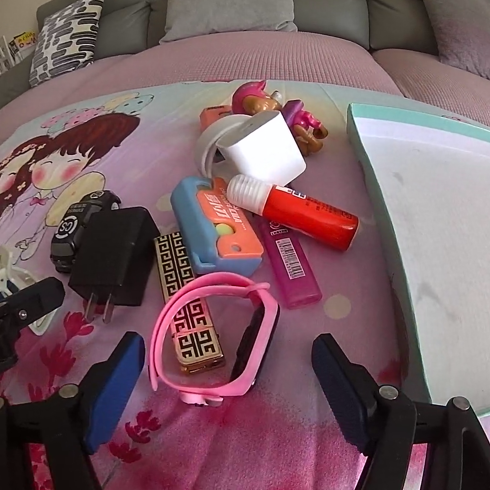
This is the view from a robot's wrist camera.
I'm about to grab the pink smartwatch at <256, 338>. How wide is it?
4.6cm or so.
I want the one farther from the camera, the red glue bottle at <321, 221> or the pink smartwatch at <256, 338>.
The red glue bottle is deeper.
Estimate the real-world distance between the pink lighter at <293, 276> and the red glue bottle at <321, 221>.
The distance is about 3.1cm.
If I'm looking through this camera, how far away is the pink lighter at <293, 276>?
That's 13.5cm.
